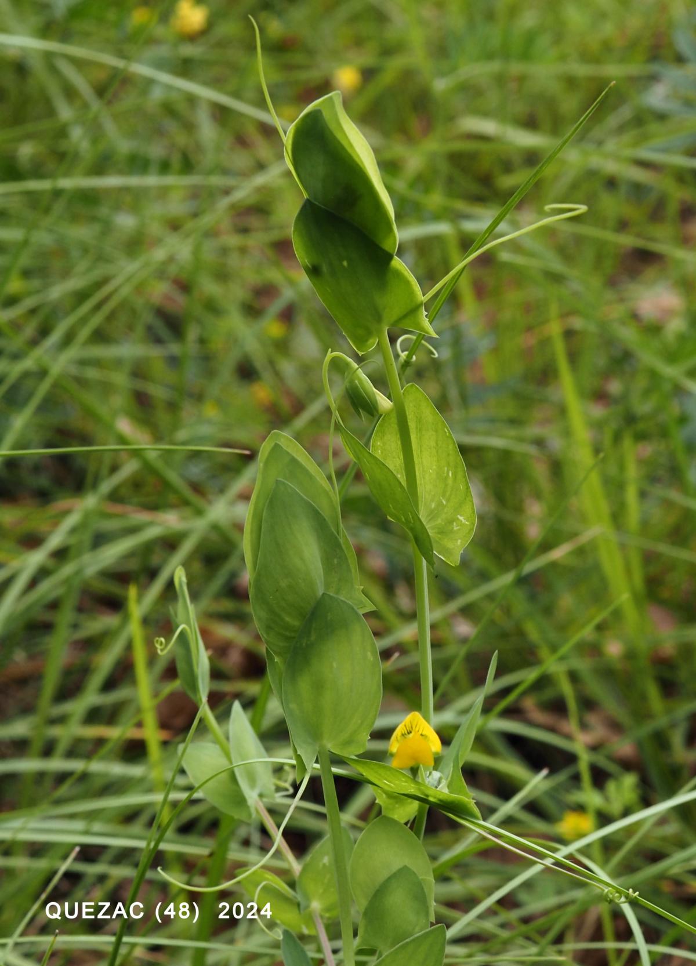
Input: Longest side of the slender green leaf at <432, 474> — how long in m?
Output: Approx. 0.029 metres
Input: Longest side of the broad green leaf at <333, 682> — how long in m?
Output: Approx. 0.027 metres
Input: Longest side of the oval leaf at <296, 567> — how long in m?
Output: Approx. 0.024 metres
